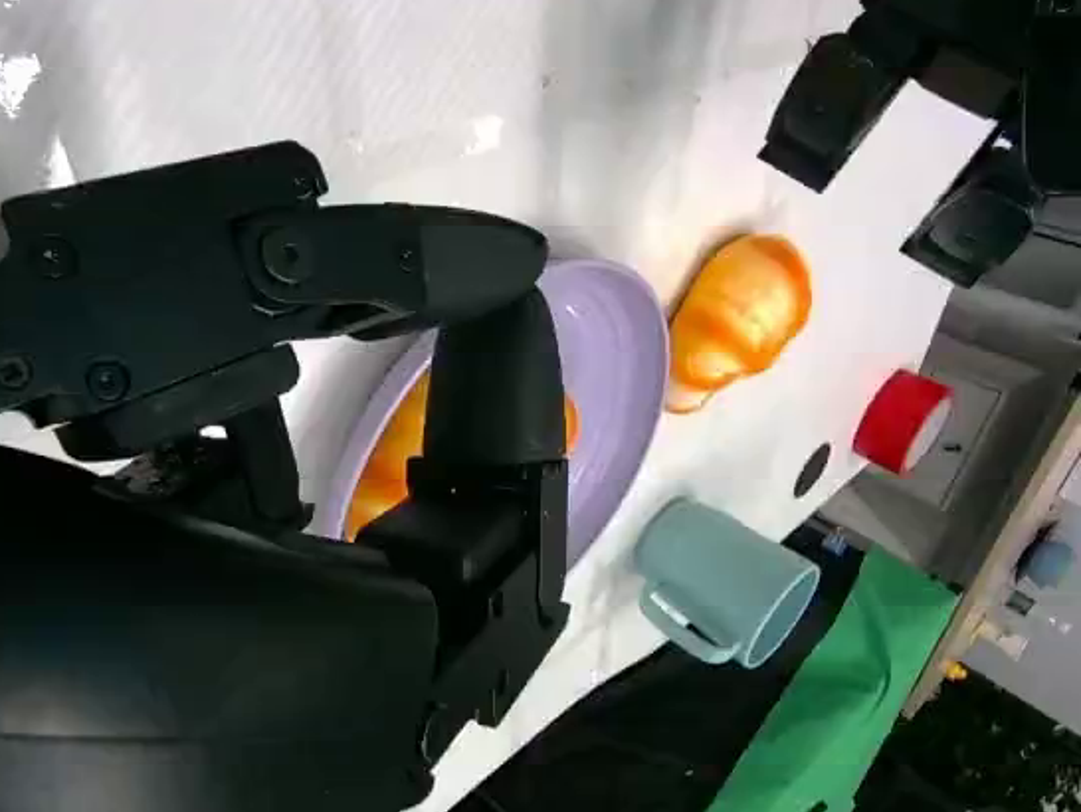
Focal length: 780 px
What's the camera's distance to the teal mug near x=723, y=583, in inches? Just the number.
18.6
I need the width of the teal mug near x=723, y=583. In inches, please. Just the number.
4.4
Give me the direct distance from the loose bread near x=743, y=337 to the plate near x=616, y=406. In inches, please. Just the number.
3.0
